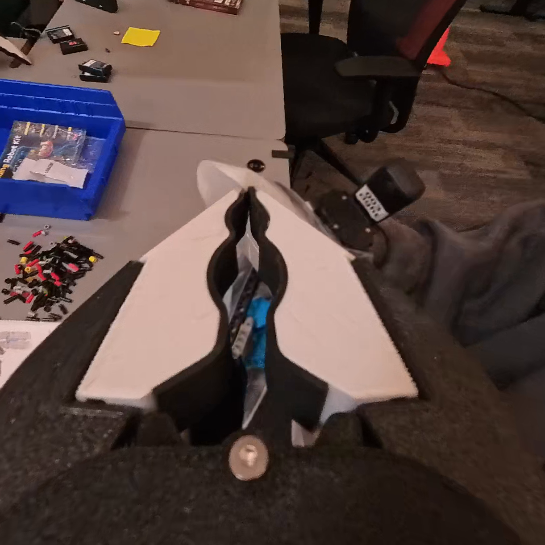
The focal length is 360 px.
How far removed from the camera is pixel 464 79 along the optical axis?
216.1cm

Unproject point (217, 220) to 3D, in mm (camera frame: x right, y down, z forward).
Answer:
(-17, -17, 108)

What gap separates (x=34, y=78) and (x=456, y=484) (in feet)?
3.064

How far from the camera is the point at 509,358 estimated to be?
16.63 inches

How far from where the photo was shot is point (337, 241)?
1.227ft

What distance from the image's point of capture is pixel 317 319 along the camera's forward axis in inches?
3.19

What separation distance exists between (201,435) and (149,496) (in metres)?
0.437

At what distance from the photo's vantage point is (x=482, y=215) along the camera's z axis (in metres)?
1.642

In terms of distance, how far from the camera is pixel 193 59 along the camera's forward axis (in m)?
0.792

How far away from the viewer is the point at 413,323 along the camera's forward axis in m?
0.082

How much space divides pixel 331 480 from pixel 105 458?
0.105 ft

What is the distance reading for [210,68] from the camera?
78.3 cm

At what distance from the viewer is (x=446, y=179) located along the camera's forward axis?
1715mm

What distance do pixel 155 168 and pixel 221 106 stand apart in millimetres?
223

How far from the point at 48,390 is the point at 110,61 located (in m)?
0.909

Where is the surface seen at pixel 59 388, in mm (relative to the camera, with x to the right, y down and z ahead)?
(-38, 20, 66)

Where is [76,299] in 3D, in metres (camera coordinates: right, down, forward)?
(-0.277, 0.034, 0.500)
